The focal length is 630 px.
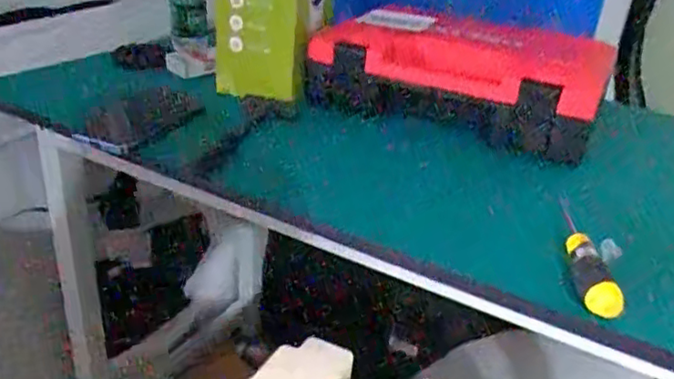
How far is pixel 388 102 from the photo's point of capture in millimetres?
770

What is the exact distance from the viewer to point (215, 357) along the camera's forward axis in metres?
1.273

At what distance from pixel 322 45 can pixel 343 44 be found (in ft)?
0.092

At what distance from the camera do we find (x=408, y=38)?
2.692ft

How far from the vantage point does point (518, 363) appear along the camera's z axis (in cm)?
112.6

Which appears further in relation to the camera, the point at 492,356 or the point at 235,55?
the point at 492,356

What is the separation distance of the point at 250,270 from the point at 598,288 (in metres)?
0.926

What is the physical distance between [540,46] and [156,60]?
1.650ft

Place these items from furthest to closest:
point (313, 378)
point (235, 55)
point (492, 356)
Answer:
point (492, 356) → point (235, 55) → point (313, 378)

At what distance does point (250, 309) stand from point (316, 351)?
31.27 inches

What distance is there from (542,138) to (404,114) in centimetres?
17.6

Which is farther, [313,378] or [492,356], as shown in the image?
[492,356]

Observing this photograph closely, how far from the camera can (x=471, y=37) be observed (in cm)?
84.4

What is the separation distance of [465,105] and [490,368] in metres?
0.585

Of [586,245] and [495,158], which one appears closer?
[586,245]

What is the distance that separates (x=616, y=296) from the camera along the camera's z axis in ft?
1.562

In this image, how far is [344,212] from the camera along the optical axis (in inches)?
34.65

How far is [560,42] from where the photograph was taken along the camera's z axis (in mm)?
833

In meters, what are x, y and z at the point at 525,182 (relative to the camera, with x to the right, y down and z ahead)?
(0.246, -0.009, 0.820)

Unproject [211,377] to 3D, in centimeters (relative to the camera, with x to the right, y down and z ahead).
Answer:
(-25.0, 37.5, 125.9)

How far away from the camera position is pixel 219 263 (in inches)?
51.75

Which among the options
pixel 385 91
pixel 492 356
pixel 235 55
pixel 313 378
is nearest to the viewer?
pixel 313 378

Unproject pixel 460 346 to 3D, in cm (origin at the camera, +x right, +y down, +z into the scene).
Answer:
(22.8, 29.1, 116.7)
